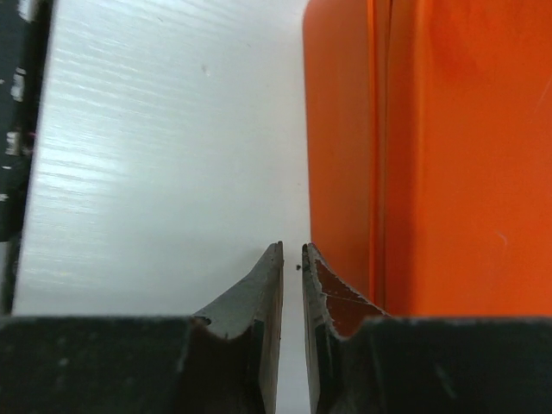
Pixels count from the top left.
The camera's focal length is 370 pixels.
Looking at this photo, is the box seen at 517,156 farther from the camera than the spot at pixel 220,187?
no
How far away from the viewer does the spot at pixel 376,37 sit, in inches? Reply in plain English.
The spot at pixel 376,37 appears at a camera distance of 4.2 in.
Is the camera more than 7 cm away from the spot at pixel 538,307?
yes
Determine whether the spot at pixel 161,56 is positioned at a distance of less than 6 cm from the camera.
no
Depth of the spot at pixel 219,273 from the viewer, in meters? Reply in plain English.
From the viewpoint of this photo, the spot at pixel 219,273 is 0.167 m away.
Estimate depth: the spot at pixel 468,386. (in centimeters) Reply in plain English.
Seen from the camera, the spot at pixel 468,386 lies at a depth of 3.0 cm.
